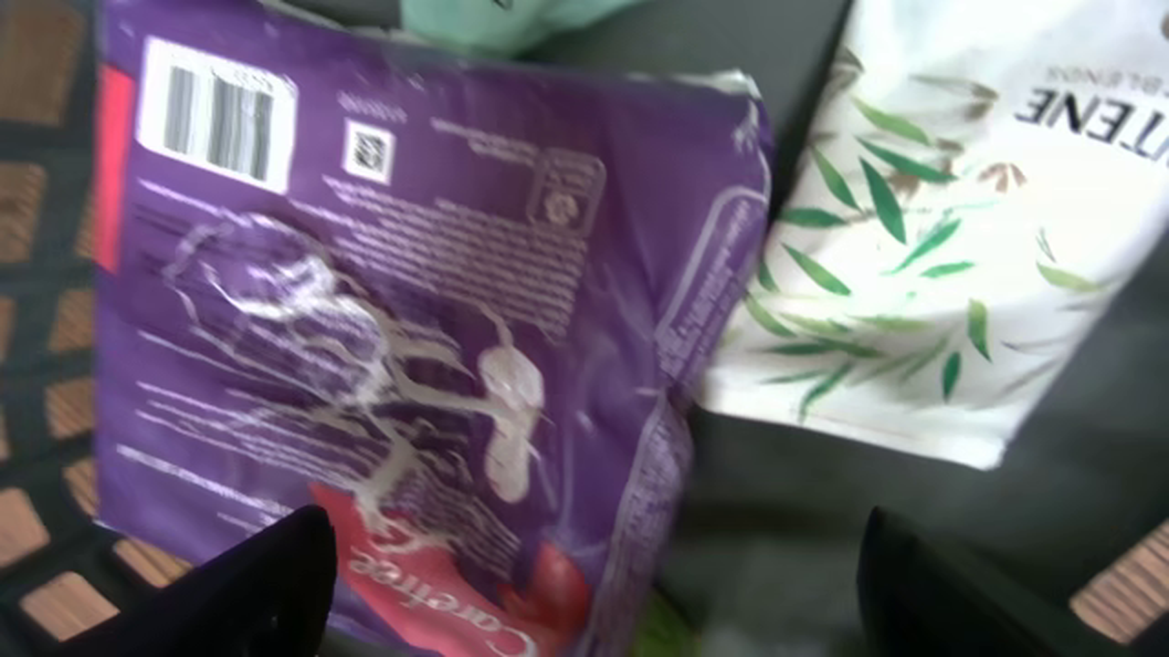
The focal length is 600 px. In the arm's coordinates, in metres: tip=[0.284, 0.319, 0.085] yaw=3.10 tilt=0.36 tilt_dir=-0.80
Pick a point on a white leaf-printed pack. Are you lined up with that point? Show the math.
White leaf-printed pack: at (963, 236)
Going straight down, the gripper lands at: (593, 515)
Gap right in the picture ≈ 0.058 m
Gap up in the picture ≈ 0.048 m
Picture right, in the arm's axes = (cos(yaw), sin(yaw)) = (cos(3.10), sin(3.10)) = (-0.999, 0.042)
Picture up, in the arm's axes = (-sin(yaw), cos(yaw)) = (-0.042, -0.999)
Move = gap right · picture right + gap up · picture up = 0.058 · (-0.999, 0.042) + 0.048 · (-0.042, -0.999) = (-0.060, -0.046) m
Target = tip + move = (0.284, 0.319) + (-0.060, -0.046) = (0.224, 0.273) m
Distance to move = √((-0.060)² + (-0.046)²) = 0.076 m
Lined up (within 0.02 m)? 0.076 ≥ 0.02, so no
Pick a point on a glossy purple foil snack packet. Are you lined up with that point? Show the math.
Glossy purple foil snack packet: at (428, 239)
Going straight down, the gripper lands at: (593, 515)
Gap right in the picture ≈ -0.028 m
Gap up in the picture ≈ 0.046 m
Picture right, in the arm's axes = (cos(yaw), sin(yaw)) = (cos(3.10), sin(3.10)) = (-0.999, 0.042)
Picture up, in the arm's axes = (-sin(yaw), cos(yaw)) = (-0.042, -0.999)
Move = gap right · picture right + gap up · picture up = -0.028 · (-0.999, 0.042) + 0.046 · (-0.042, -0.999) = (0.026, -0.047) m
Target = tip + move = (0.284, 0.319) + (0.026, -0.047) = (0.310, 0.272) m
Distance to move = √(0.026² + (-0.047)²) = 0.054 m
Lined up (within 0.02 m)? 0.054 ≥ 0.02, so no
